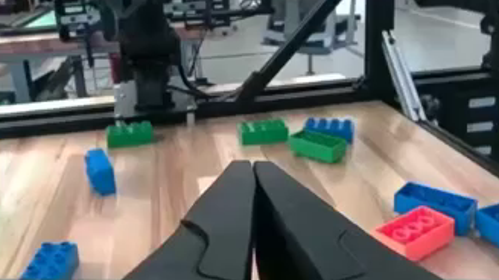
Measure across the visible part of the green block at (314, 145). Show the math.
Physical size ~ 6.8 cm
Edges: (289, 139), (343, 153)
Size in the image = sqrt((343 - 289)**2 + (153 - 139)**2) = 56 px
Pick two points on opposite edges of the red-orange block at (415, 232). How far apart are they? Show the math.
Physical size ~ 3.6 cm
Edges: (406, 213), (427, 255)
Size in the image = sqrt((427 - 406)**2 + (255 - 213)**2) = 47 px
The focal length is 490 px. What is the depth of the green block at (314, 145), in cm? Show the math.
Depth = focal length * physical size / size in the image = 490 * 6.8 / 56 = 59.5 cm
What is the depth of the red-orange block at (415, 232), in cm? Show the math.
Depth = focal length * physical size / size in the image = 490 * 3.6 / 47 = 37.5 cm
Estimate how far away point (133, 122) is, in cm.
73.2
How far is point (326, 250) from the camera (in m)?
0.07
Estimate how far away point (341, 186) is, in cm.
51.9
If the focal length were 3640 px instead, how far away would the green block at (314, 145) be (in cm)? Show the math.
Depth = focal length * physical size / size in the image = 3640 * 6.8 / 56 = 442.0 cm
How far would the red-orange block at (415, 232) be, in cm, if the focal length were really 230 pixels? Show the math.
Depth = focal length * physical size / size in the image = 230 * 3.6 / 47 = 17.6 cm
